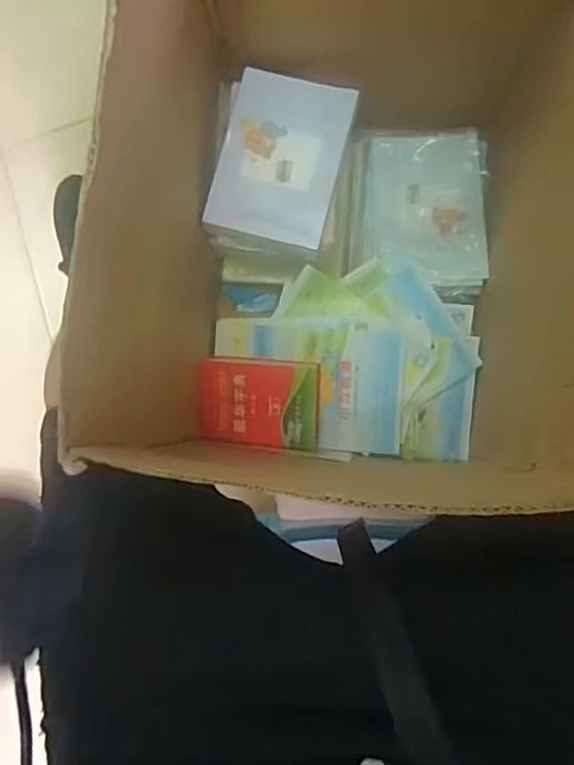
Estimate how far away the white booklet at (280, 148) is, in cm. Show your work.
Opposite edges: (302, 79), (258, 245)
Actual size ≈ 18.1 cm
Apparent size = √((302 - 258)² + (245 - 79)²) = 172 px
Focal length ≈ 610 px
Distance from the camera = focal length · actual size / apparent size = 610 · 18.1 / 172 = 64.2 cm
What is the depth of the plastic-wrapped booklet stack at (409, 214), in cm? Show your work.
Opposite edges: (447, 130), (447, 300)
Actual size ≈ 20.3 cm
Apparent size = 300 - 130 = 170 px
Distance from the camera = focal length · actual size / apparent size = 610 · 20.3 / 170 = 72.8 cm
